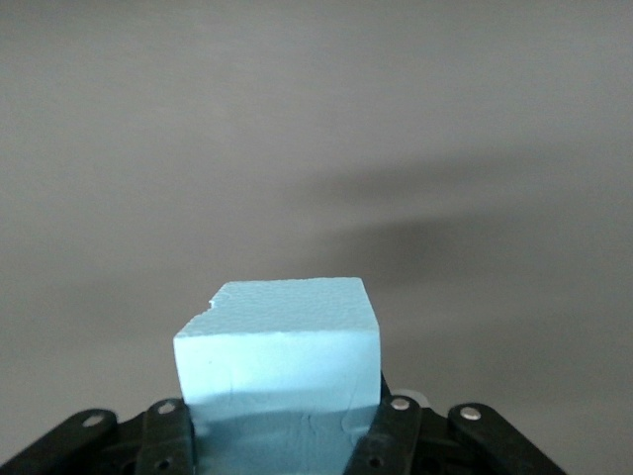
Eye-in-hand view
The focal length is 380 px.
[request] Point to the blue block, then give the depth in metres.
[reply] (x=280, y=360), 0.103 m
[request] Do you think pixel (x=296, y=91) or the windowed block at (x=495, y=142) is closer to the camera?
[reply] Not in view
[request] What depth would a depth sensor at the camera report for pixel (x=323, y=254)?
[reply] Around 0.395 m
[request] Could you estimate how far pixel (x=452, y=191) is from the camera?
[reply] Around 0.375 m
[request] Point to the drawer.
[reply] Not found
